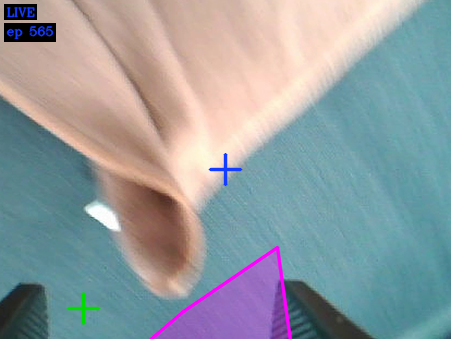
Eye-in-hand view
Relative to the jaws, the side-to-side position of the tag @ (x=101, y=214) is 2.3 cm left.
